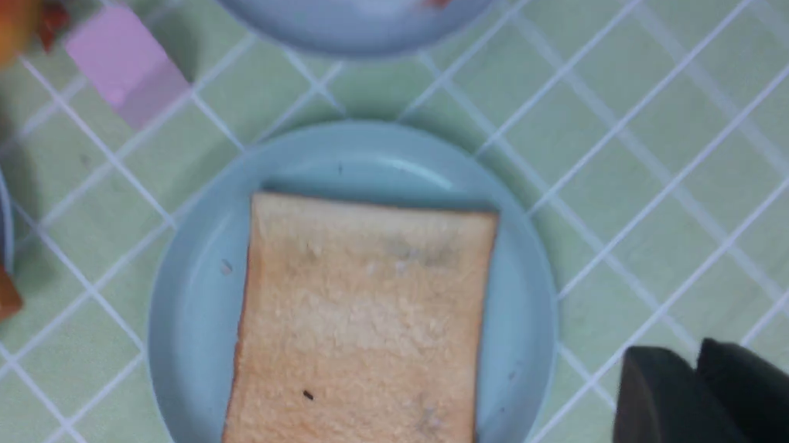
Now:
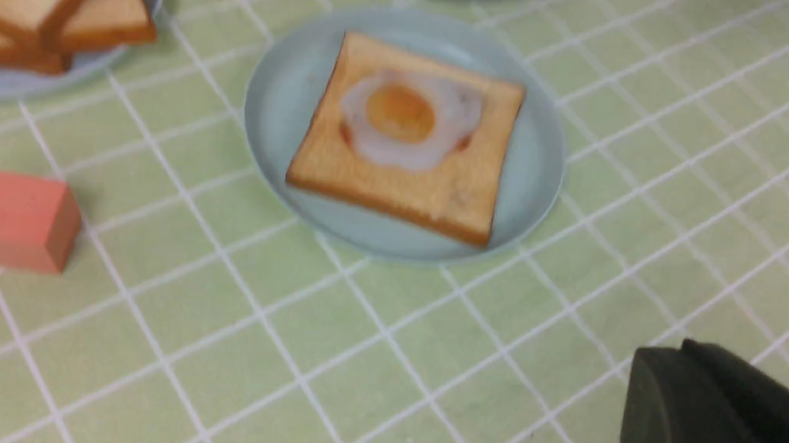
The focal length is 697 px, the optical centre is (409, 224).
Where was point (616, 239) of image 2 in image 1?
hidden
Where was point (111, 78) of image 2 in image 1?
[0, 347]
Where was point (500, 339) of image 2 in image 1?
out of view
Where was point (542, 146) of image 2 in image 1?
[530, 293]
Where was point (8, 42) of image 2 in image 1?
out of view
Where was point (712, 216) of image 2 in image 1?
[762, 325]
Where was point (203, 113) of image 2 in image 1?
[114, 361]
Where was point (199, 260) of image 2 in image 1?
out of view
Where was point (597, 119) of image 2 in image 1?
[599, 213]
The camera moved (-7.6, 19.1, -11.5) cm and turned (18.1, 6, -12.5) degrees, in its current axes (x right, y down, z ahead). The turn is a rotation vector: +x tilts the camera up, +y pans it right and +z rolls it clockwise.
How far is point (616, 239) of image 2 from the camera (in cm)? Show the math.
Match in image 1: hidden, so can't triangulate
Estimated depth ≈ 41.0 cm
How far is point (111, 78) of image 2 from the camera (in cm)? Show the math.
Match in image 1: (0, 347)
Lens distortion: small
Without the rotation = (0, 347) rotated by (-18.1, -6, 12.5) degrees = (-199, 491)
Parallax in y = 491 - 78 = 413 px
Pixels from centre = 491 - 224 = 267 px
Depth = (focal length * move down - pixels from centre * move ahead) / parallax = (697 * 19.1 - 267 * (-11.5)) / 413 = (13312.7 - (-3070.5)) / 413 = 16383.2 / 413 = 39.7 cm
